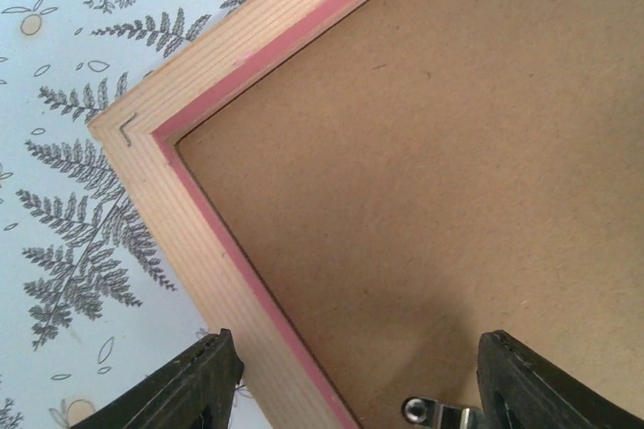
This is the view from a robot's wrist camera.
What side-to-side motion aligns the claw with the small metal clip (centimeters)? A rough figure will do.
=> Right by 2 centimetres.
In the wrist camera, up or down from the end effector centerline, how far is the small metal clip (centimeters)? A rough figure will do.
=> Down by 2 centimetres.
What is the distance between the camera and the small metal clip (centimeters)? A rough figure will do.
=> About 10 centimetres.
